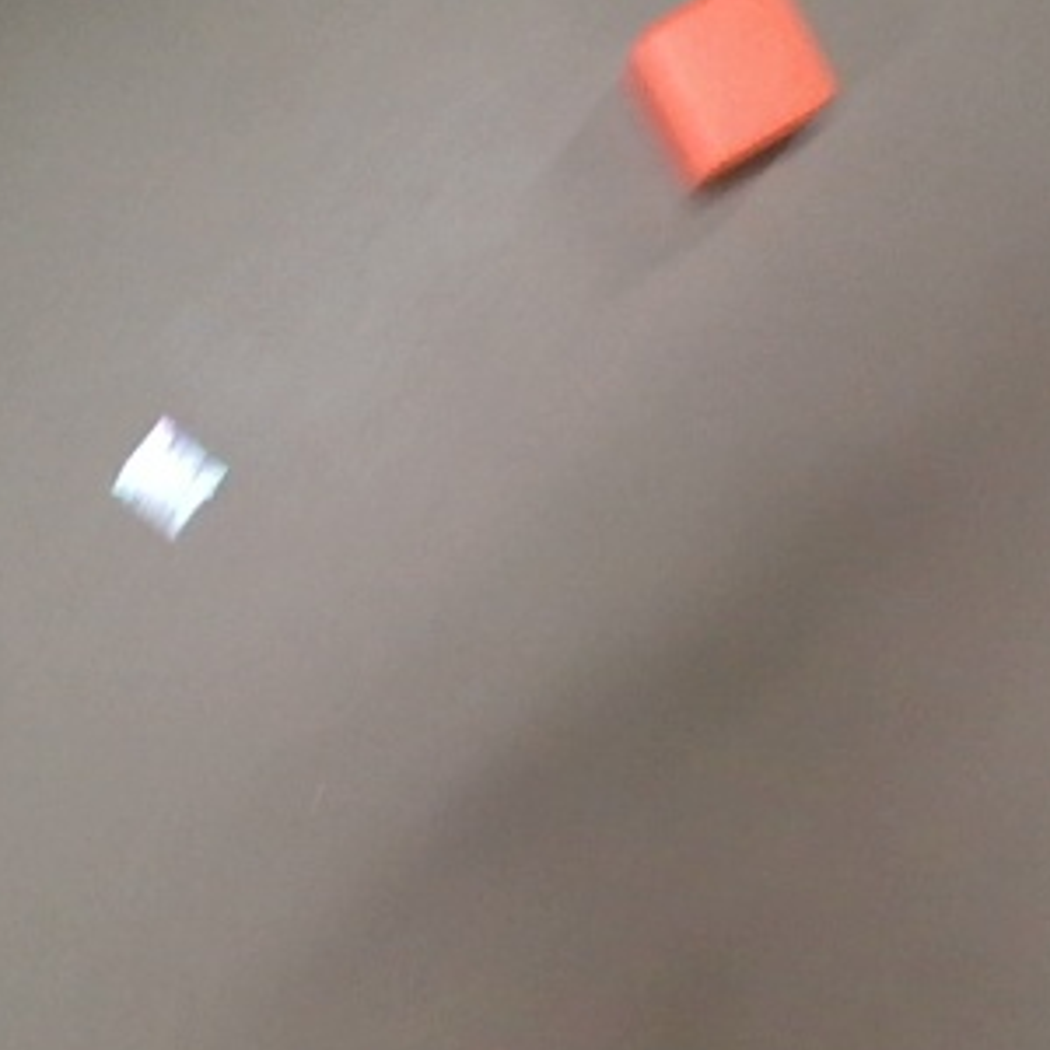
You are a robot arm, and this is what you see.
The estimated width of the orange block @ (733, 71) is 6 centimeters.
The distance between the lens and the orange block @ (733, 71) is 45 centimeters.
